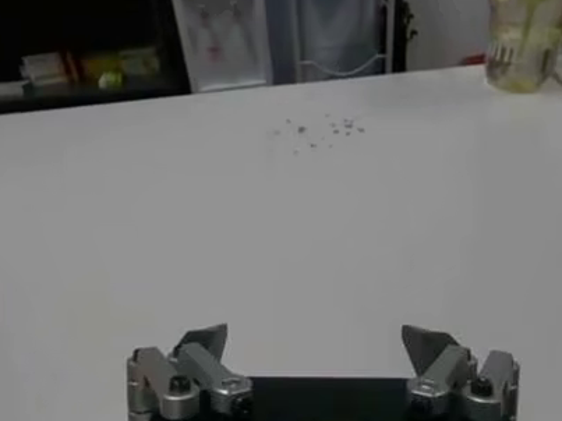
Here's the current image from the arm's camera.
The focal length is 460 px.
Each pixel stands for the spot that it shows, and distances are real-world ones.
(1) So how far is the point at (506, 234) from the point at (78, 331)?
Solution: 32.5 centimeters.
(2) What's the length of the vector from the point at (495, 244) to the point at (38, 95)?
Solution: 186.0 centimeters.
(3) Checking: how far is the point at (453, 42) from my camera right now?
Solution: 197.5 centimeters.
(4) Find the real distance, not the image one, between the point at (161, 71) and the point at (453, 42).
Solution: 124.7 centimeters.
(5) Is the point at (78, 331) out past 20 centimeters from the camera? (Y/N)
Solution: Y.
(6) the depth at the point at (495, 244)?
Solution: 34.3 centimeters.
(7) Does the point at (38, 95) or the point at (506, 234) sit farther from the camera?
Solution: The point at (38, 95).
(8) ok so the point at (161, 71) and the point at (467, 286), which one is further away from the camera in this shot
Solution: The point at (161, 71).
